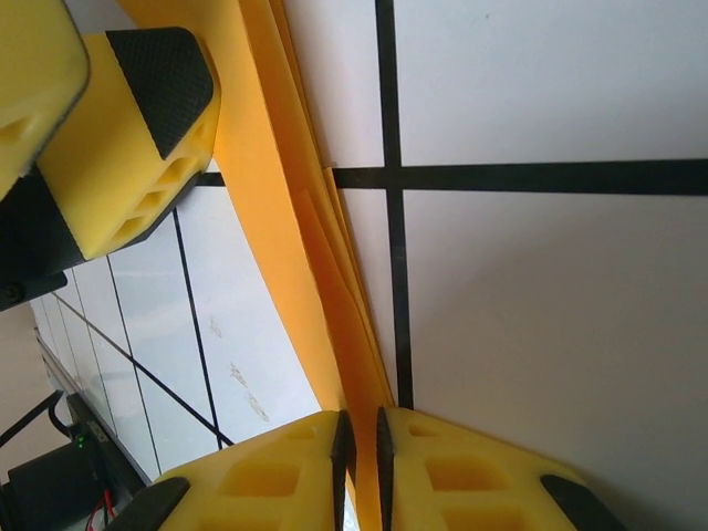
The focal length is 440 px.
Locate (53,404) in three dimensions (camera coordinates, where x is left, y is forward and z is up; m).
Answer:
(0.298, 0.429, -0.133)

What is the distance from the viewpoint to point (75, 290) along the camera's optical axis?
0.315 metres

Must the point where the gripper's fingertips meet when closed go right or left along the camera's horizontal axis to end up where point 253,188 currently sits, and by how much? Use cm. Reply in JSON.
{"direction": "left", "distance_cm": 2.5}

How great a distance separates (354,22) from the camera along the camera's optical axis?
7.5cm

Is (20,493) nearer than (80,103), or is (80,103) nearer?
(80,103)

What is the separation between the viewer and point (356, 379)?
0.299 ft

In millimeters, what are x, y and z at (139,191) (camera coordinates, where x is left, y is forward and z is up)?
(52, 105, 19)

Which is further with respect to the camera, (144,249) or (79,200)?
(144,249)

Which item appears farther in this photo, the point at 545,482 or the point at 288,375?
the point at 288,375

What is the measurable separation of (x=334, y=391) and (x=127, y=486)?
0.301m

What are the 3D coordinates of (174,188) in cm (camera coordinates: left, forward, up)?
(4.9, 11.8, 2.2)

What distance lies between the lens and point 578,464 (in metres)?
0.066

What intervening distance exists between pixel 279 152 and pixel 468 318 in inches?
1.86

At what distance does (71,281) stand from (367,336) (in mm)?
313

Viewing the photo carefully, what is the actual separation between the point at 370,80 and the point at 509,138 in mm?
28

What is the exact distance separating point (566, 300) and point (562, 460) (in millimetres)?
26

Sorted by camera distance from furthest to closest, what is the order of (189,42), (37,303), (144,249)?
1. (37,303)
2. (144,249)
3. (189,42)

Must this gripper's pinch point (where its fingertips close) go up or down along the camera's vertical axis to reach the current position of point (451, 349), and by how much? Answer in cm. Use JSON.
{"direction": "up", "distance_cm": 2.0}

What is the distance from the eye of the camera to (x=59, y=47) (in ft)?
0.189

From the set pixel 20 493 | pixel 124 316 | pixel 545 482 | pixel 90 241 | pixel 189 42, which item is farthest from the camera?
pixel 20 493

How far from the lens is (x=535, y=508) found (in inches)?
2.23

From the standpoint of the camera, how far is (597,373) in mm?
60

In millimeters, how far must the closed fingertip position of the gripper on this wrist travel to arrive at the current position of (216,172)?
79

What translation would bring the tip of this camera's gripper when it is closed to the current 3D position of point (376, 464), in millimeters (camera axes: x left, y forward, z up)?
(-3, 0, -7)

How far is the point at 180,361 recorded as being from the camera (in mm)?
186

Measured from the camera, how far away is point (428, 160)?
0.071 m
